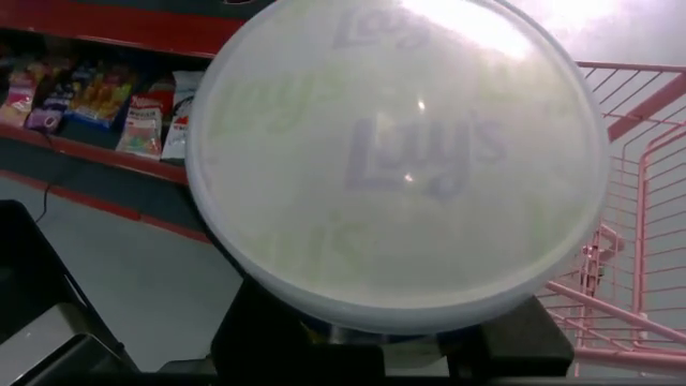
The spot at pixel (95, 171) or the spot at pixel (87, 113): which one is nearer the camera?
The spot at pixel (87, 113).

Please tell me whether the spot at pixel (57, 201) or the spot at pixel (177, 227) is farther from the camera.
The spot at pixel (57, 201).

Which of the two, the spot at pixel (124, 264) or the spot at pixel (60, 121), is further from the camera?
The spot at pixel (124, 264).

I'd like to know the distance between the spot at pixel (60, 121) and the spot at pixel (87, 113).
Roughly 0.10 m.

